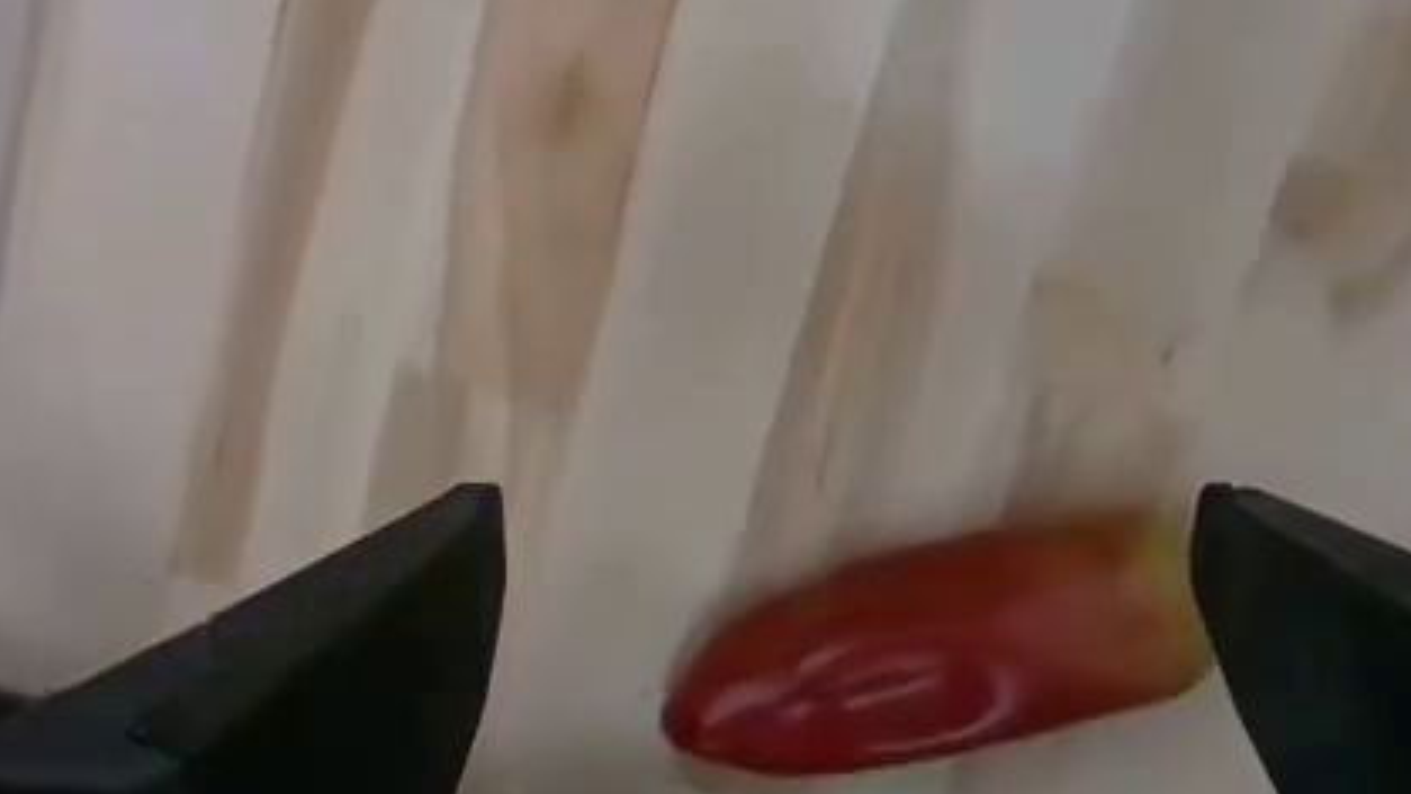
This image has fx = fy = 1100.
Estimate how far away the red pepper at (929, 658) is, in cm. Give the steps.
Actual span ≈ 4.4 cm
Endpoints: (901, 548), (954, 754)
Apparent span = sqrt((954 - 901)^2 + (754 - 548)^2) = 213 px
Distance from the camera = focal length * actual span / apparent span = 1100 * 4.4 / 213 = 22.7 cm
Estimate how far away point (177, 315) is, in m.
0.254
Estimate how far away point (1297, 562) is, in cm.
8.8
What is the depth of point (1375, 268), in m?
0.235
